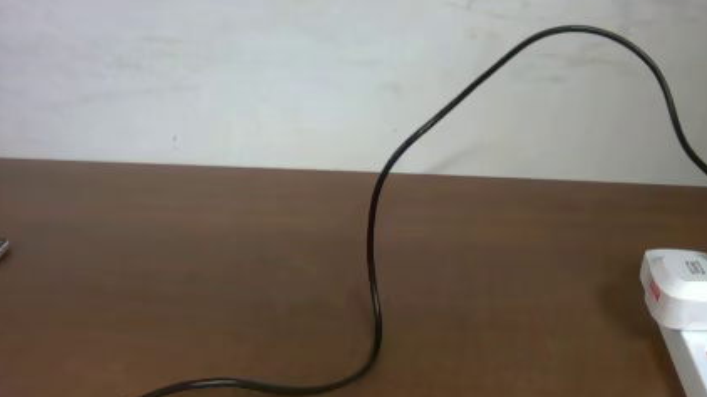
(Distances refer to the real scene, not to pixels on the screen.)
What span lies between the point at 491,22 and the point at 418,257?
0.820 feet

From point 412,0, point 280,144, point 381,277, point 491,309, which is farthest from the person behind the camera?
point 280,144

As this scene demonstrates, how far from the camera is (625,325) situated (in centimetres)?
36.2

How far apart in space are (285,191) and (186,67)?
0.575ft

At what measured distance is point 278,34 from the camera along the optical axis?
0.591 meters

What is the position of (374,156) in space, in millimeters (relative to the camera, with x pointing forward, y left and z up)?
(624, -26, 47)

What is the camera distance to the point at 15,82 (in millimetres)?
683

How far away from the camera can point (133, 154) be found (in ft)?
2.270

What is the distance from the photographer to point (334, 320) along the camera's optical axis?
0.395 m

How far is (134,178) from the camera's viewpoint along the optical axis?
657 millimetres

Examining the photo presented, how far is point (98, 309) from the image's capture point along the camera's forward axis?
16.86 inches

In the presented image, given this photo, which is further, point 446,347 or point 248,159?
point 248,159

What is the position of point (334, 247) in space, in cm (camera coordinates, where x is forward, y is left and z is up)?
(48.8, 1.6, -4.4)

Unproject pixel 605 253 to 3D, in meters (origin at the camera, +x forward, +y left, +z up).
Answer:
(0.448, -0.219, -0.048)

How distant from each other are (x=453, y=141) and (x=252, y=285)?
27.9cm

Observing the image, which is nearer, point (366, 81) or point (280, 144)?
point (366, 81)

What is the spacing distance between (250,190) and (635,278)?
1.307 ft

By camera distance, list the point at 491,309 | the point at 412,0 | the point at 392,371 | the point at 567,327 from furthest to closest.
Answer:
1. the point at 412,0
2. the point at 491,309
3. the point at 567,327
4. the point at 392,371

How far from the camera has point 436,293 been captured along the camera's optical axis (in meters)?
0.413

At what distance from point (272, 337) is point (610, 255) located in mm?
288

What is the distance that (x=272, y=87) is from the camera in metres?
0.617

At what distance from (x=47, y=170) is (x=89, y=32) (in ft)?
0.572

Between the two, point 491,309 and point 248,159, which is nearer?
point 491,309
